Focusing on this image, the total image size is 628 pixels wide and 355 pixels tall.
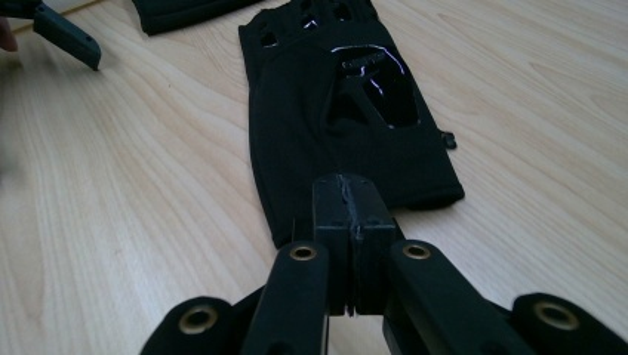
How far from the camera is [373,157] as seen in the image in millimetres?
161

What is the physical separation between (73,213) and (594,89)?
301mm

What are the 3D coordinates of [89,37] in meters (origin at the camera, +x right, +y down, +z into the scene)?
(-0.151, -0.094, 0.215)

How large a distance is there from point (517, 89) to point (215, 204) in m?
0.189

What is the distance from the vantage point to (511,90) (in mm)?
195

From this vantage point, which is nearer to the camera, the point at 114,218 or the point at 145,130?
the point at 114,218

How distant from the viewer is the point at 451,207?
0.154m

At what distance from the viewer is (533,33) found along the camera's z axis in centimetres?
22.4

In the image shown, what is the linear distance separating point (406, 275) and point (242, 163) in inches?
5.11

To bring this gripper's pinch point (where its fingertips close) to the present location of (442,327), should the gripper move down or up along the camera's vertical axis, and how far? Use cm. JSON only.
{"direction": "down", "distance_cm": 1.7}

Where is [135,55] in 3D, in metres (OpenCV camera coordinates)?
(-0.131, -0.090, 0.236)

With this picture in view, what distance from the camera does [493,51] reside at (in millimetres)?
216

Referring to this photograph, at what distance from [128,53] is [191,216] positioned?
0.157 meters

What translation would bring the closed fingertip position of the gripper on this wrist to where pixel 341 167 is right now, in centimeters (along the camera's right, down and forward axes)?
(0.5, -1.1, 4.7)

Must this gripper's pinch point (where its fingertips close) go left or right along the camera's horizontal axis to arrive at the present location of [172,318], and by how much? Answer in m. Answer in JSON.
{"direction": "left", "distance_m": 0.033}

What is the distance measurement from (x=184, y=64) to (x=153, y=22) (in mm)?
50

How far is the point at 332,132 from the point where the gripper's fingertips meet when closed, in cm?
6.6

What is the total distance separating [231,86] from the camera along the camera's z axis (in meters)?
0.210

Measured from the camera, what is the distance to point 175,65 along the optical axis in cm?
22.7

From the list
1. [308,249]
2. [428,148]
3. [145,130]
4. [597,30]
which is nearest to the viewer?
[308,249]

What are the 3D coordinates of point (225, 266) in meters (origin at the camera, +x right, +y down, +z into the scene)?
(-0.039, 0.040, 0.144)

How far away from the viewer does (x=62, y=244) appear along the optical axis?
15.6 centimetres

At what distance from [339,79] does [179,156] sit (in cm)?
10.3

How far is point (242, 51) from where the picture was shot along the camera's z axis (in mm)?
231

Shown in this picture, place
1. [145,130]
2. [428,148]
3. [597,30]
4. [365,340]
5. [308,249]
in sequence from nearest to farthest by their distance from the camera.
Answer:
[308,249] → [365,340] → [428,148] → [145,130] → [597,30]

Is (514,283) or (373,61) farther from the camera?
(373,61)

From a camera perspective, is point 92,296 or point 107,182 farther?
point 107,182
